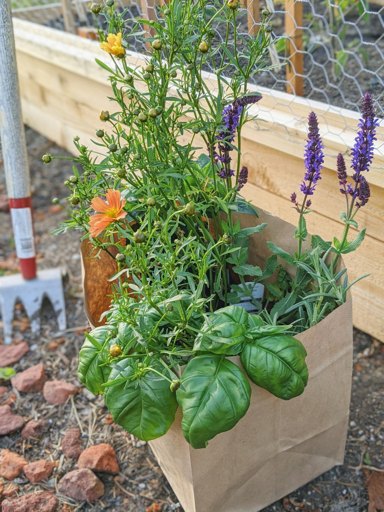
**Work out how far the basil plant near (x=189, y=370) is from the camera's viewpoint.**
0.862 m

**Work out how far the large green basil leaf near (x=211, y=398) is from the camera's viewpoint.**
0.849 m

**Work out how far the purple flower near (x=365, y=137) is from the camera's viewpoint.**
0.888 m

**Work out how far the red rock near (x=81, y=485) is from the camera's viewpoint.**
1.076 m

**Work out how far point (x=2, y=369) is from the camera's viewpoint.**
1.305 m

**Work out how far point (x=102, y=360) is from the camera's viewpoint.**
0.901 m

